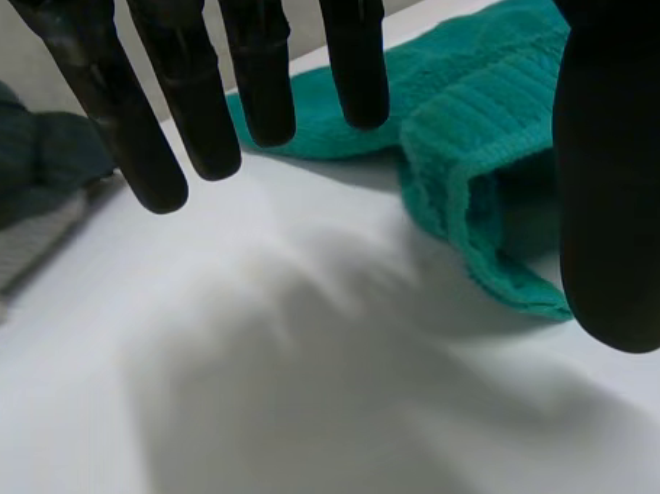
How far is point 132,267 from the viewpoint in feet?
0.94

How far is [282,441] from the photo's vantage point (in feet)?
0.50

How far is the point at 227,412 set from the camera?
0.557ft

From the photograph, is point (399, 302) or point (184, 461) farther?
point (399, 302)

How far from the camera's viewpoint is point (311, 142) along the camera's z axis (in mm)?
318

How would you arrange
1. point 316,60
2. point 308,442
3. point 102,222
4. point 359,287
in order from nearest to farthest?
point 308,442
point 359,287
point 102,222
point 316,60

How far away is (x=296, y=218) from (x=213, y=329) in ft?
0.25

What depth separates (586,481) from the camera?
0.12 meters

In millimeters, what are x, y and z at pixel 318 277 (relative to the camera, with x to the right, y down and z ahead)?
(-4, 12, 219)

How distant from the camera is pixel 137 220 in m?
0.34

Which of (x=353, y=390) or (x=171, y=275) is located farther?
(x=171, y=275)

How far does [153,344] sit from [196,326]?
0.058ft

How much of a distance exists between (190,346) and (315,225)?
81 millimetres

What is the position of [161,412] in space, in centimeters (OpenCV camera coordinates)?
(-5.3, 5.2, 17.9)

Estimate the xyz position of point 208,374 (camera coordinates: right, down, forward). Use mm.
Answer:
(-40, 43, 189)

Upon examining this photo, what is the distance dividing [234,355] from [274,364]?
1.9 centimetres

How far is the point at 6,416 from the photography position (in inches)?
8.05

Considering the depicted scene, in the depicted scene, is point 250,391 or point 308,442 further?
point 250,391

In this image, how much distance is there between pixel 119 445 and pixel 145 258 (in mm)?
132

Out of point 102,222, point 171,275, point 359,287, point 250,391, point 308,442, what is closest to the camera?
point 308,442

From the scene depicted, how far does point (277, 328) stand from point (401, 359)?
51 millimetres

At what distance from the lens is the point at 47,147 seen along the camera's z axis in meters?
0.38

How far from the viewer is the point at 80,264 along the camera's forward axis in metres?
0.31
